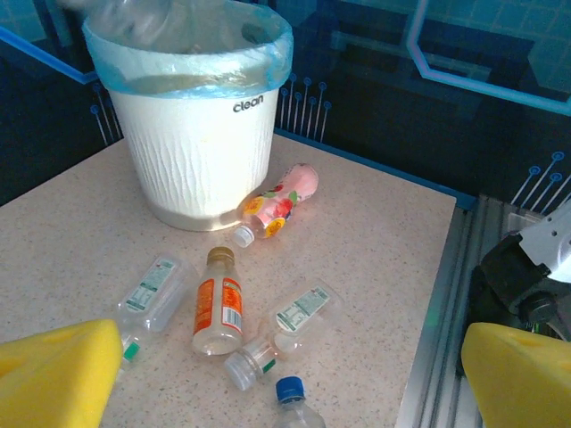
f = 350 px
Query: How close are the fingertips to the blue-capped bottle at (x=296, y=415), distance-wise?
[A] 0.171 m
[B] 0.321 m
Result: [B]
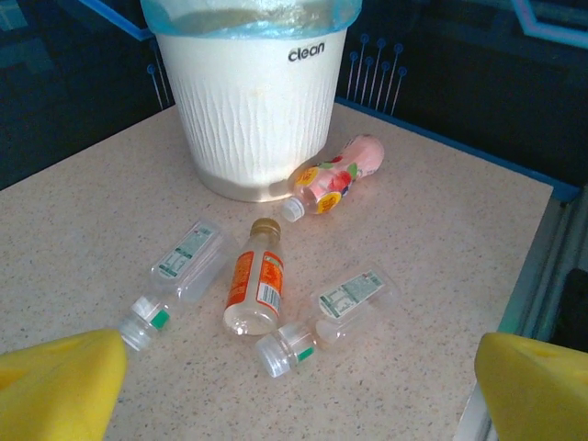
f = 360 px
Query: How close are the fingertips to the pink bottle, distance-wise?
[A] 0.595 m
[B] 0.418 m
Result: [B]
